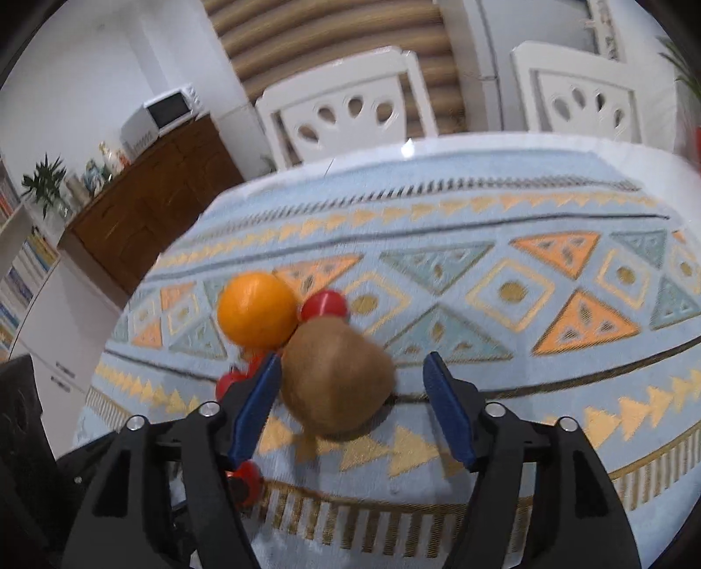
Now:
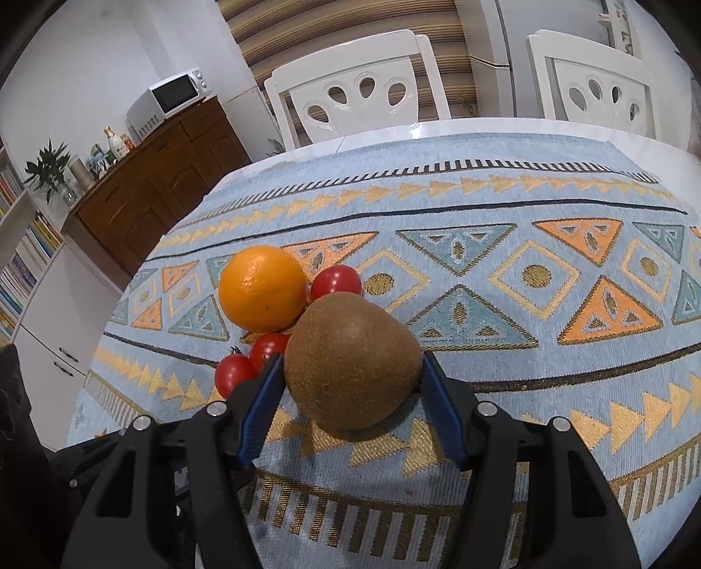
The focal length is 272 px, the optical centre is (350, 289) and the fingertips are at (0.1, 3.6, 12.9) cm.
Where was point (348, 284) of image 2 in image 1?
[335, 307]
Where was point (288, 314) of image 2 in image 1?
[281, 334]
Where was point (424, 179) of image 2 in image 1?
[406, 202]
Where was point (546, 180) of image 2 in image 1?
[524, 197]
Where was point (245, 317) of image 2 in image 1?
[242, 336]
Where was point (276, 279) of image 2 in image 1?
[270, 303]
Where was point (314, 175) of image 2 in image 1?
[304, 198]
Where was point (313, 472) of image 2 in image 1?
[305, 475]
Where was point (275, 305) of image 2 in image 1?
[269, 326]
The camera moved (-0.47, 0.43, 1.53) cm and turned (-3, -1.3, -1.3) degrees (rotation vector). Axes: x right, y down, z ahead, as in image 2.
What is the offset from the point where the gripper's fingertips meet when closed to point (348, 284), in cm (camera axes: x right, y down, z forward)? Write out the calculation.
Same point in image 1: (335, 307)
Lens distortion: small
Without the rotation = (335, 307) rotated by (3, 1.3, 1.3) degrees = (341, 292)
Disparity in y = 292 - 284 = 8 px, too small to triangulate
Depth by eye ≈ 15.4 cm
Right of the camera = (x - centre x) * depth / focal length = (348 - 350) * 15.4 / 272 = -0.1 cm
Down from the camera = (y - centre y) * depth / focal length = (284 - 289) * 15.4 / 272 = -0.3 cm
From the fingertips = (right, down, depth) - fingertips = (-0.1, -0.3, 15.4) - (0.1, 3.6, 12.9) = (-0.2, -3.9, 2.5) cm
If I closed now, would that point be between the fingertips? no
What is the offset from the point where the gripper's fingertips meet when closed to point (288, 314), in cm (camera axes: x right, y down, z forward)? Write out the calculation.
Same point in image 1: (281, 334)
Lens distortion: small
Without the rotation = (281, 334) rotated by (3, 1.3, 1.3) degrees = (287, 318)
Disparity in y = 318 - 314 = 4 px, too small to triangulate
Depth by eye ≈ 15.9 cm
Right of the camera = (x - centre x) * depth / focal length = (288 - 350) * 15.9 / 272 = -3.6 cm
Down from the camera = (y - centre y) * depth / focal length = (314 - 289) * 15.9 / 272 = 1.5 cm
From the fingertips = (right, down, depth) - fingertips = (-3.6, 1.5, 15.9) - (0.1, 3.6, 12.9) = (-3.7, -2.1, 3.0) cm
If I closed now, would that point be between the fingertips? no
